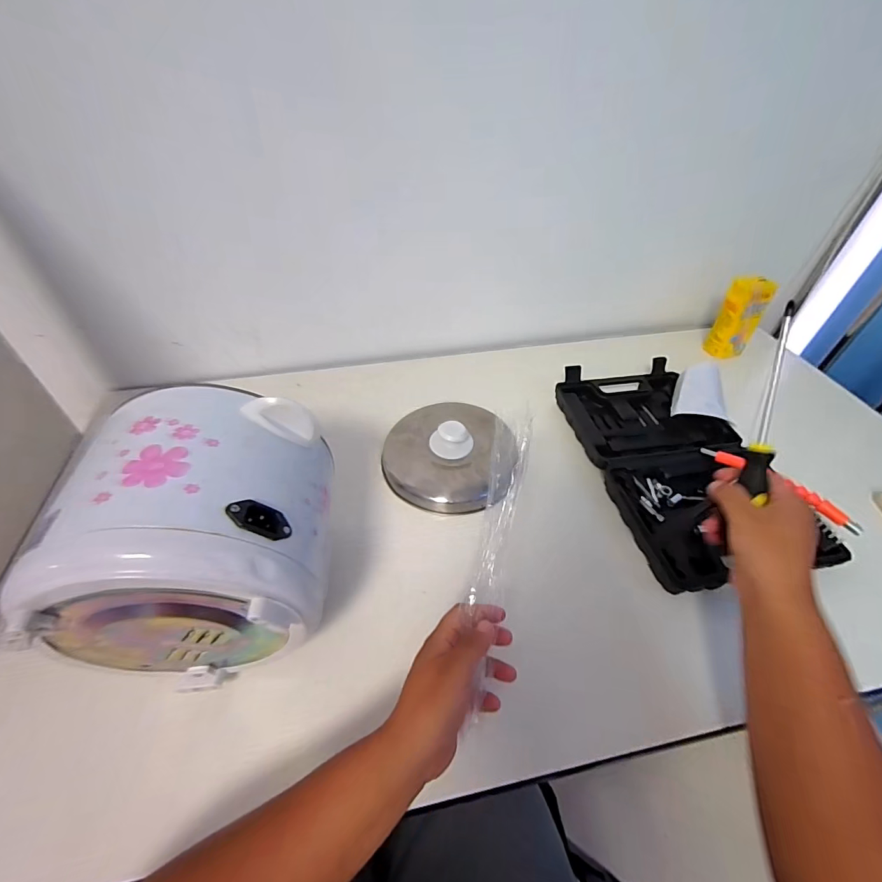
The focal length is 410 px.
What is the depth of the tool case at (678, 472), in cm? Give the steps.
Edges: (565, 367), (850, 559)
Actual size ≈ 45.7 cm
Apparent size = √((850 − 565)² + (559 − 367)²) = 344 px
Depth = focal length × actual size / apparent size = 410 × 45.7 / 344 = 54.5 cm
